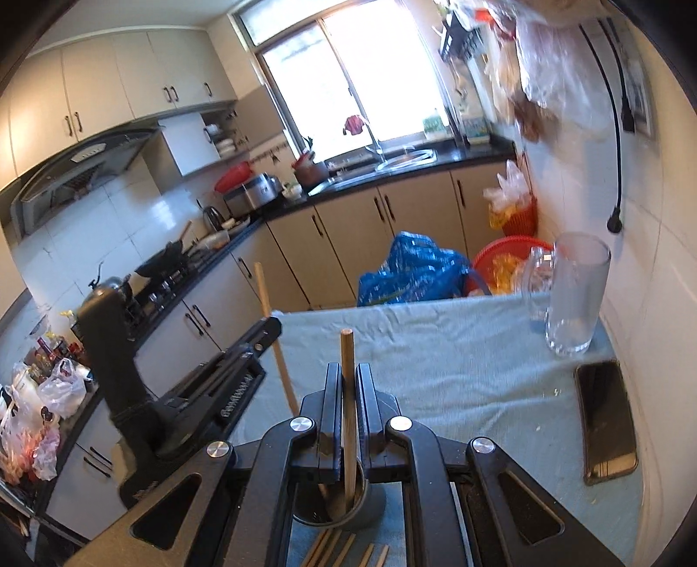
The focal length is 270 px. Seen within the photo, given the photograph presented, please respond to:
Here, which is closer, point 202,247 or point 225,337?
point 225,337

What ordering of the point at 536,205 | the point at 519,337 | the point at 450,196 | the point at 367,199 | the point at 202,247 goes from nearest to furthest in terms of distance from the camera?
the point at 519,337 < the point at 536,205 < the point at 450,196 < the point at 367,199 < the point at 202,247

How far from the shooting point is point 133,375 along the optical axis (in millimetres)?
94

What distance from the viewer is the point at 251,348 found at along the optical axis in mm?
171

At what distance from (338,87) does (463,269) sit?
1.657 m

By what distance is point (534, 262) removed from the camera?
27.3 cm

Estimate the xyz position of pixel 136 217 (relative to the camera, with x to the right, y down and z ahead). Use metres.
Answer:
(-1.275, -0.512, 1.223)

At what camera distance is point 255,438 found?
365 millimetres

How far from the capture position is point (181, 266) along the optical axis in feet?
4.030

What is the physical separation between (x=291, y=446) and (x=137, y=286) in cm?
166.3

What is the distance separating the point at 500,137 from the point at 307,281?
1.488m

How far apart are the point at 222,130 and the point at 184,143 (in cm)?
49.6

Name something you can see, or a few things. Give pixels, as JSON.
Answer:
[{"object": "dark holder cup", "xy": [344, 502]}, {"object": "chopstick", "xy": [347, 393]}]

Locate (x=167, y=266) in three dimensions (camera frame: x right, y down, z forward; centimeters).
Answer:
(-90.2, -17.6, 114.6)

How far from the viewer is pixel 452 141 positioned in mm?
1368

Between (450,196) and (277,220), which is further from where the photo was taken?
(277,220)

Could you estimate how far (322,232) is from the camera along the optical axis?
1.494 metres

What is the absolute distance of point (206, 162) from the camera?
1407 mm
